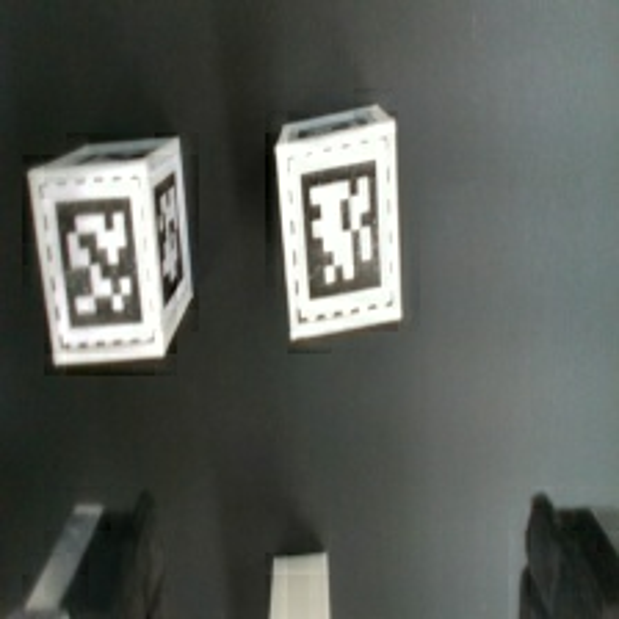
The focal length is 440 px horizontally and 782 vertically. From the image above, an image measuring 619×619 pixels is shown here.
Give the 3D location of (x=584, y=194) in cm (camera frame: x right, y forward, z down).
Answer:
(9.1, 14.8, -2.1)

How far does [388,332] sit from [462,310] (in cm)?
2.6

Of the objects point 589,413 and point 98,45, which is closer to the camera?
point 98,45

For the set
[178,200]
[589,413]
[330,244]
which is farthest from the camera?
[589,413]

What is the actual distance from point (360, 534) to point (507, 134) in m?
0.10

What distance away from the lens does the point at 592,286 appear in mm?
153

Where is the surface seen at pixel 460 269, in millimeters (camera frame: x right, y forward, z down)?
(51, 152, -7)

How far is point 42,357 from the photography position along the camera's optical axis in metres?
0.15

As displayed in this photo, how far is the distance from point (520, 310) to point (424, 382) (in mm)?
36

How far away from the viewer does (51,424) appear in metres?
0.16

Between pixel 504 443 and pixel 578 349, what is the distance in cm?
3.2

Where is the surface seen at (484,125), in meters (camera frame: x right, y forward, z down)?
(0.056, 0.143, -0.033)

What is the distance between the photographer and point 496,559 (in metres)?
0.17

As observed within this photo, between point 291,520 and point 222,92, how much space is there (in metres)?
0.09

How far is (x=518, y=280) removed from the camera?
15.3 cm

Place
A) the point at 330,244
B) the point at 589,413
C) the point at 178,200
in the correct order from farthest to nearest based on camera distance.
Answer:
1. the point at 589,413
2. the point at 178,200
3. the point at 330,244

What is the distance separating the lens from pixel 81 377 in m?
0.16

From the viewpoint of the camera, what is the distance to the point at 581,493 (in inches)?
6.60

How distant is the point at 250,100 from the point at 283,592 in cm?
9.8

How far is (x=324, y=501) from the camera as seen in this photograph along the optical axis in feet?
0.55

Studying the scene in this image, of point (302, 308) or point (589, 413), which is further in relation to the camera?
point (589, 413)

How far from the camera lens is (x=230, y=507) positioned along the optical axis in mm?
166

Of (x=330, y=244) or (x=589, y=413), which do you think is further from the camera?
(x=589, y=413)
